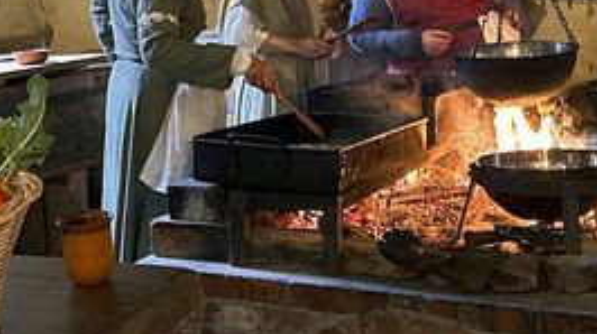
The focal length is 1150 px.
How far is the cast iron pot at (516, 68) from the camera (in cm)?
349.0
